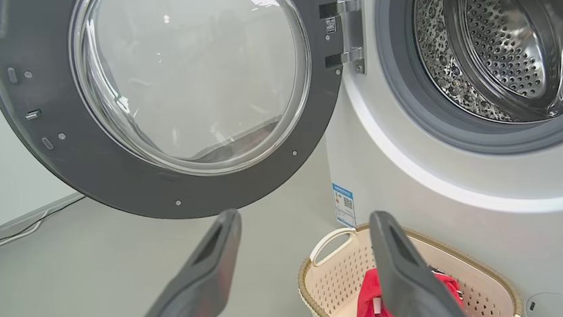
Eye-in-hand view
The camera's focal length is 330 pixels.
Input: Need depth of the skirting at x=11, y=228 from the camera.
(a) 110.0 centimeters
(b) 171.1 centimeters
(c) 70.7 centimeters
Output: (a)
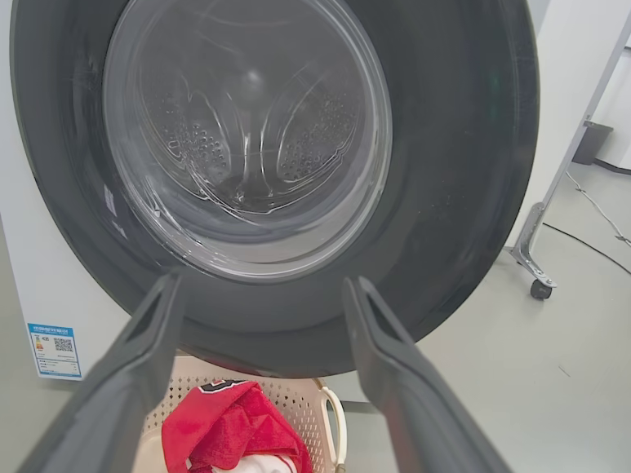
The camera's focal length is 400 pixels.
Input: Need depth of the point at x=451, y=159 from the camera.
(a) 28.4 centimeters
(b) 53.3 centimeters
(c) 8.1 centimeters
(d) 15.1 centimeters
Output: (a)
